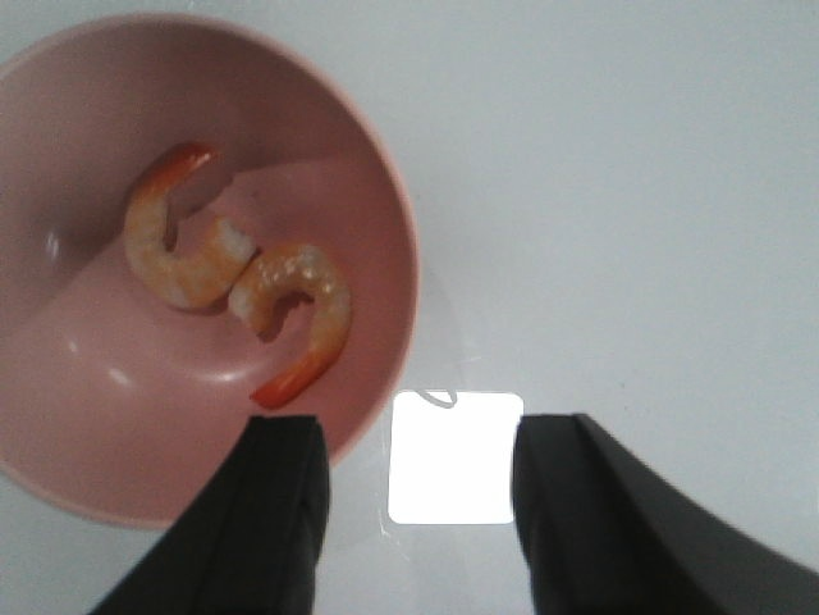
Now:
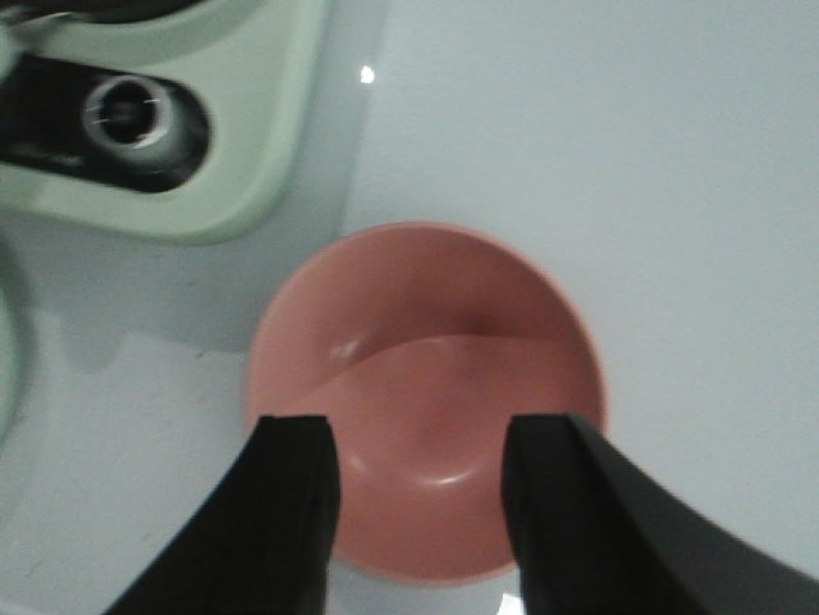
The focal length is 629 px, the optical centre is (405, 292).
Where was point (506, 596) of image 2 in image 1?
hidden
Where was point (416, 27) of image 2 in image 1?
out of view
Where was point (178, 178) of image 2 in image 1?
out of view
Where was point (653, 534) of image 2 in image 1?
on the gripper
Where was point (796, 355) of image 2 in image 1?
[574, 183]
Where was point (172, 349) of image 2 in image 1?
out of view
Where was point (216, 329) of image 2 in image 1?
out of view
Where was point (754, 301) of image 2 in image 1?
[523, 129]
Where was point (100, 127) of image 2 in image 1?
out of view
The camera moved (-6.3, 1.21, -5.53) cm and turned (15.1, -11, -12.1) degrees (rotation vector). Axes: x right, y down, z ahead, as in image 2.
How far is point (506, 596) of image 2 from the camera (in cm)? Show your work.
In image 1: hidden, so can't triangulate
Depth ~ 27.6 cm
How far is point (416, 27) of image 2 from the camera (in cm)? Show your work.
In image 1: out of view, so can't triangulate
Depth ~ 33.0 cm
